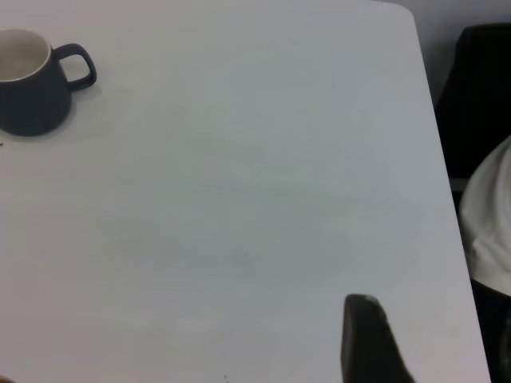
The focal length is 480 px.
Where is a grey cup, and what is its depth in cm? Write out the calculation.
Pixel: (27, 88)
Edge pixels: (48, 41), (48, 132)
Apparent size = 132 - 41 = 91 px
Physical size: about 10.0 cm
Depth = focal length * physical size / apparent size = 480 * 10.0 / 91 = 52.7 cm
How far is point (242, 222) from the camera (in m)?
0.52
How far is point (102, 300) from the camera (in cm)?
46.6
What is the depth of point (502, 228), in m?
0.70
